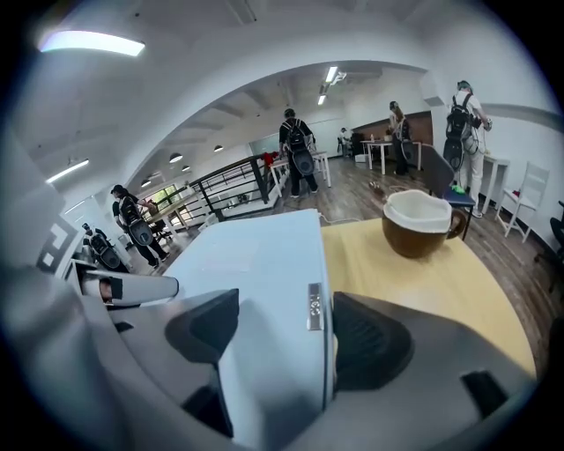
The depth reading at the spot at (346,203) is 1.88 m.
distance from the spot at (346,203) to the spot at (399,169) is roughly 1.86 m
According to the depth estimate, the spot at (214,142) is 4.91 m from the camera.
